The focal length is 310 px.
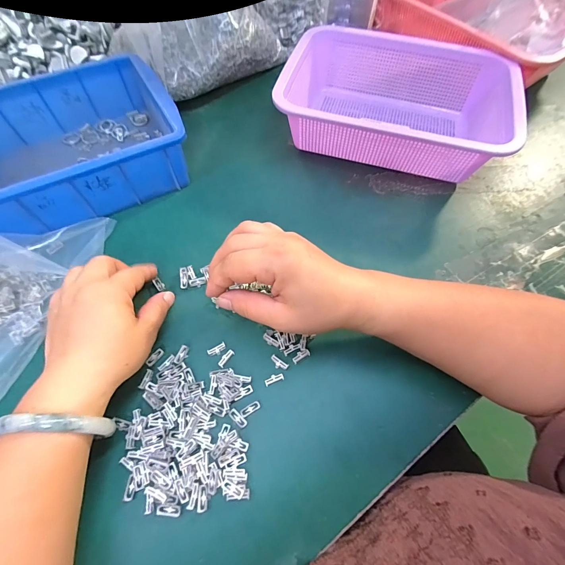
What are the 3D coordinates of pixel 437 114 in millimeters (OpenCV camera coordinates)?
(216, -234, 434)

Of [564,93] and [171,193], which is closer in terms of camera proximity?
[171,193]

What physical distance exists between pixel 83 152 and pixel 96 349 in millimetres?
294

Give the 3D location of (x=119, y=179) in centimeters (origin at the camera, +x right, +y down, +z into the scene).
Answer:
(-16.8, -10.6, 32.3)

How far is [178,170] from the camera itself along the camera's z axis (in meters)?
0.348

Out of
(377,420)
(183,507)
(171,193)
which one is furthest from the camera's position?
(171,193)

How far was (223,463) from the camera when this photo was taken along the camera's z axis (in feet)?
0.760

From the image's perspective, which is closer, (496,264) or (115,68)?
(496,264)

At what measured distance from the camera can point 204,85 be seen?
0.418 metres

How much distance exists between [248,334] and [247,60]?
1.273ft

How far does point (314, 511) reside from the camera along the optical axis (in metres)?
0.224

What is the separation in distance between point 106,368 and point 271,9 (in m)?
0.554

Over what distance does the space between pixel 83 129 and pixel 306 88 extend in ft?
0.972

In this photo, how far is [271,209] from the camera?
35.8cm

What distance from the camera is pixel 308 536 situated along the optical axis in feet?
0.712

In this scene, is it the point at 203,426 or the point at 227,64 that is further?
the point at 227,64

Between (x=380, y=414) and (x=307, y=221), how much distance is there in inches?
8.19

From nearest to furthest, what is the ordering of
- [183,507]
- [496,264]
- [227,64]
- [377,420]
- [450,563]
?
[450,563] → [183,507] → [377,420] → [496,264] → [227,64]

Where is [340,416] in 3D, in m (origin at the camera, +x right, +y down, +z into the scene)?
(0.048, 0.110, 0.256)

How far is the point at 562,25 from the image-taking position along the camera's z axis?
38.2 centimetres

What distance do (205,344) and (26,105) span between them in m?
0.356

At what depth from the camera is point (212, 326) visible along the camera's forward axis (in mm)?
293

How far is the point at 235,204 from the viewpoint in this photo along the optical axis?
1.181 ft
